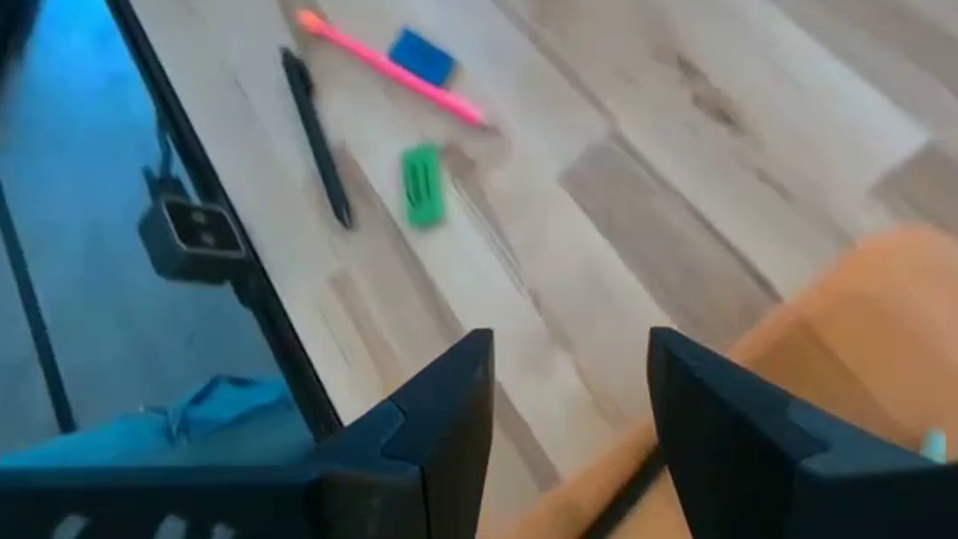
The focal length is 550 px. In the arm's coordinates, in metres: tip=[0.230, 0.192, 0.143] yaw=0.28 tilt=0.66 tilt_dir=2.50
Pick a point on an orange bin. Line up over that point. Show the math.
Orange bin: at (920, 341)
Going straight down, the gripper lands at: (692, 345)
Error right in the picture ≈ 0.088 m
Error up in the picture ≈ 0.003 m
Picture right, in the arm's axes = (cos(yaw), sin(yaw)) = (cos(0.28), sin(0.28)) = (0.961, 0.276)
Picture up, in the arm's axes = (-sin(yaw), cos(yaw)) = (-0.276, 0.961)
Move = error right × picture right + error up × picture up = 0.088 × (0.961, 0.276) + 0.003 × (-0.276, 0.961) = (0.084, 0.027) m
Target = tip + move = (0.230, 0.192) + (0.084, 0.027) = (0.314, 0.219) m
Distance to move = √(0.084² + 0.027²) = 0.088 m
Lined up before the move (within 0.02 m)? 0.088 ≥ 0.02, so no
